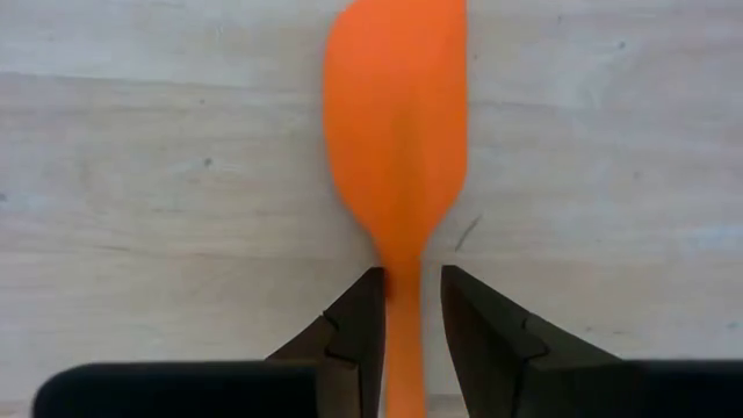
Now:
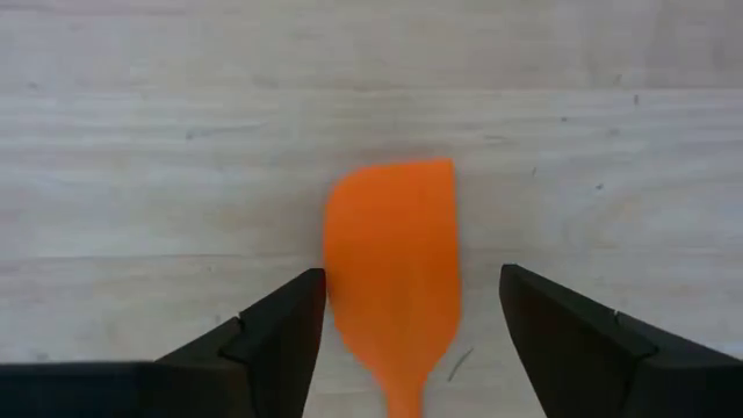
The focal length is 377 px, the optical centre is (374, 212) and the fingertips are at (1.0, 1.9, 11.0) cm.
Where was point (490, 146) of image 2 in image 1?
out of view
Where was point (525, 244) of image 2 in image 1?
[538, 101]
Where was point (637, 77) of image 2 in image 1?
out of view
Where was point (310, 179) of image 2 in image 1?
[315, 7]
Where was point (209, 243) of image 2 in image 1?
[204, 72]
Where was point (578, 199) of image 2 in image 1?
[599, 55]
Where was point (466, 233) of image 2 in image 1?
[475, 85]
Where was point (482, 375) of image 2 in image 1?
[492, 246]
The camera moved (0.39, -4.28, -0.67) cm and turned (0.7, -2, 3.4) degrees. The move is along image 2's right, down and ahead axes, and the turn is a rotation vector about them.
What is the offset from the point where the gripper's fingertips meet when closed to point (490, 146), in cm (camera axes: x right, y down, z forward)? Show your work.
Same point in image 1: out of view, so can't triangulate
Depth ≈ 10.6 cm
Right of the camera = (x - centre x) * depth / focal length = (490 - 374) * 10.6 / 377 = 3.3 cm
Down from the camera = (y - centre y) * depth / focal length = (146 - 212) * 10.6 / 377 = -1.9 cm
Offset = (right, down, depth) - fingertips = (3.3, -1.9, 10.6) - (1.0, 1.9, 11.0) = (2.3, -3.8, -0.4) cm
Between the fingers? no
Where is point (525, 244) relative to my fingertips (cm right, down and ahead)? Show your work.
Same point in image 1: (538, 101)
Lens distortion: small
Without the rotation = (538, 101) rotated by (-0.7, 2, -3.4) degrees = (546, 94)
Parallax in y = 94 - 244 = -150 px
Pixels from centre = 94 - 212 = -118 px
Depth = (focal length * move down - pixels from centre * move ahead) / parallax = (377 * (-4.28) - (-118) * (-0.67)) / (-150) = (-1613.56 - 79.06) / (-150) = -1692.62 / (-150) = 11.3 cm
Right of the camera = (x - centre x) * depth / focal length = (525 - 374) * 11.3 / 377 = 4.5 cm
Down from the camera = (y - centre y) * depth / focal length = (244 - 212) * 11.3 / 377 = 1.0 cm
Offset = (right, down, depth) - fingertips = (4.5, 1.0, 11.3) - (1.0, 1.9, 11.0) = (3.5, -0.9, 0.3) cm
Between the fingers? maybe
